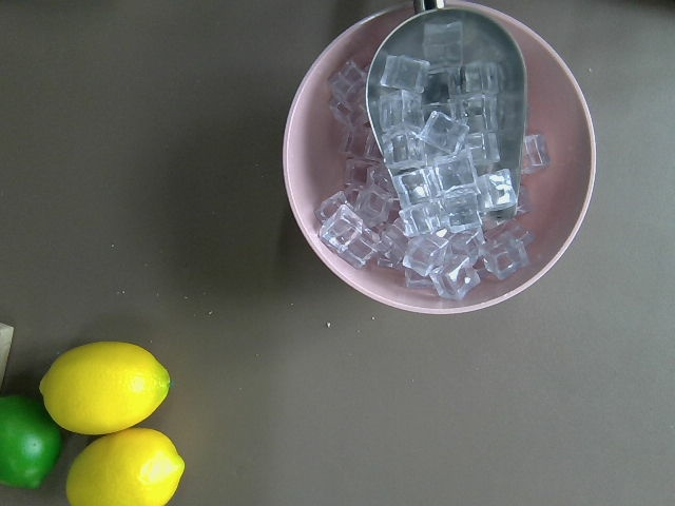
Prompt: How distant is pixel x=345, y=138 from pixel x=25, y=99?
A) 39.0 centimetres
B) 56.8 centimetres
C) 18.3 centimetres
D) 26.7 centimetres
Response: D) 26.7 centimetres

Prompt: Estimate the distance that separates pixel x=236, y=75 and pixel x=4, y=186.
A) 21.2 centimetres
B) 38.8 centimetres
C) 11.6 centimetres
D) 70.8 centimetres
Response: A) 21.2 centimetres

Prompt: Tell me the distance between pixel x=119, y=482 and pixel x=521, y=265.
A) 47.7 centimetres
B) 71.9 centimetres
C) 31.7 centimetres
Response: C) 31.7 centimetres

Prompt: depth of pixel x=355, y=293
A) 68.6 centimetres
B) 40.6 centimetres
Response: B) 40.6 centimetres

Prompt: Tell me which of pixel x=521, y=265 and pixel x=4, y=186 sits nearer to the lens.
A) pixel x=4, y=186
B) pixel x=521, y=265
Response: B) pixel x=521, y=265

